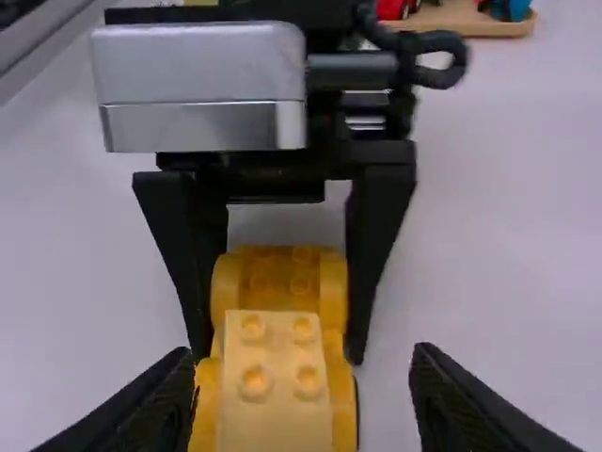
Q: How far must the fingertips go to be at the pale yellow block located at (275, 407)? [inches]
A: 0.7 in
